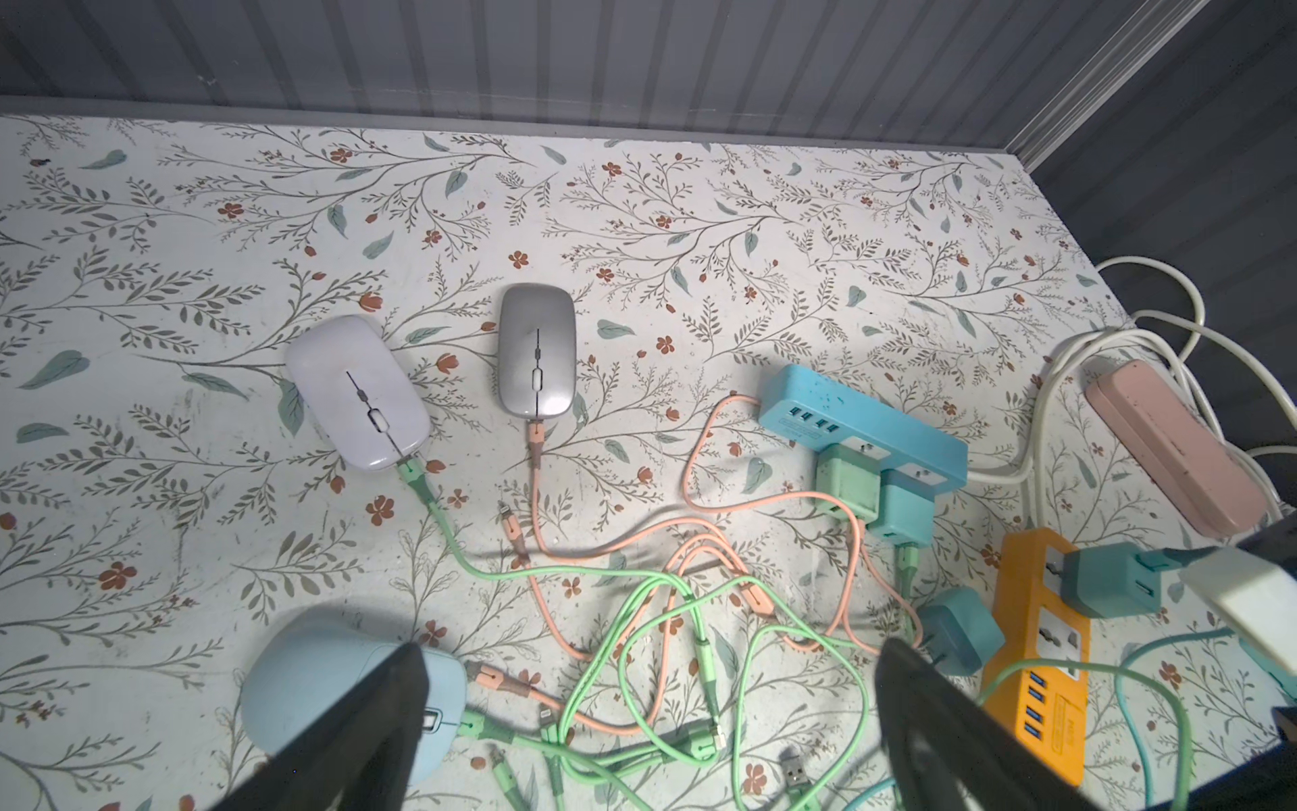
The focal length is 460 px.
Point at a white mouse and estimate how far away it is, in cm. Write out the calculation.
Pixel: (358, 404)
Edge pixels: (318, 323), (398, 462)
Size in pixels = √((398 − 318)² + (462 − 323)²) = 160 px
Real size ≈ 10.8 cm
Distance from the camera = focal length × real size / size in pixels = 460 × 10.8 / 160 = 31.1 cm
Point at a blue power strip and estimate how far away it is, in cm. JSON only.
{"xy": [863, 428], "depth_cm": 33.2}
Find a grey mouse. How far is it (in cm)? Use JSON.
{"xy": [538, 351], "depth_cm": 32.8}
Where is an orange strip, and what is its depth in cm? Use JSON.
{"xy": [1038, 632], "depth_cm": 32.1}
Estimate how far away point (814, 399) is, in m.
0.330
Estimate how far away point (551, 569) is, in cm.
27.4
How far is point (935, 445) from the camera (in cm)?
34.2
